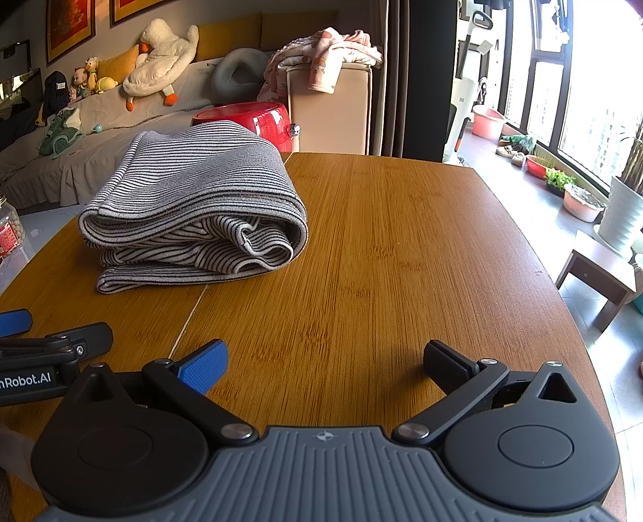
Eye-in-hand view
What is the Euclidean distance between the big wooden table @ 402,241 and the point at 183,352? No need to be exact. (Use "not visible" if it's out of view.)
0.18 metres or so.
